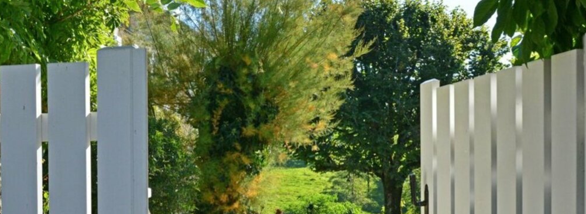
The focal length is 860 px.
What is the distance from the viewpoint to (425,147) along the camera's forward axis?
12.1 ft

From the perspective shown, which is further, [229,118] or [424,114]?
[229,118]

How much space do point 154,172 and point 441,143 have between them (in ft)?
26.6

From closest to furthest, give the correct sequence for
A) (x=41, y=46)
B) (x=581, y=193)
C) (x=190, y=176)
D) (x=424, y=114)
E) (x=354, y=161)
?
(x=581, y=193), (x=424, y=114), (x=41, y=46), (x=190, y=176), (x=354, y=161)

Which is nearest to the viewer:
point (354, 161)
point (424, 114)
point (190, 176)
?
point (424, 114)

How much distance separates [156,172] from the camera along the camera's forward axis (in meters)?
11.1

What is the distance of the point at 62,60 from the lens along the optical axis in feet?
17.7

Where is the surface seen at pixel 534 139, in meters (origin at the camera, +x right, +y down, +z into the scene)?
(0.65, 0.09, 2.41)

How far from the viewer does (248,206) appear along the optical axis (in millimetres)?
12851

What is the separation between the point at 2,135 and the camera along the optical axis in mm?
2405

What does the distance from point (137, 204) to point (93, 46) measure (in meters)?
3.86

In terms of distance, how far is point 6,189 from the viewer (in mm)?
2406

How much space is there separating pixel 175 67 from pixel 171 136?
1336 mm

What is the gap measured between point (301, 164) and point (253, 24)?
18.6m

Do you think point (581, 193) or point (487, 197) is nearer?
point (581, 193)

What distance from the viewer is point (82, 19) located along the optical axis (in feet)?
17.9

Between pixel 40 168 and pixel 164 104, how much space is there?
34.5 feet

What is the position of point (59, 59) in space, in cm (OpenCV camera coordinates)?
(-148, -30, 537)

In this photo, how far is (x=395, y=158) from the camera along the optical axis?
73.8 ft

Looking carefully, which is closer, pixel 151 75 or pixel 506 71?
pixel 506 71

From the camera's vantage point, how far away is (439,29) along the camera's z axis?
24.7 m

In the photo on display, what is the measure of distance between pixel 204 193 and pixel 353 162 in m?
10.9

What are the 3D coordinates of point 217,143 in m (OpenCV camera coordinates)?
(-1.12, 0.54, 12.73)
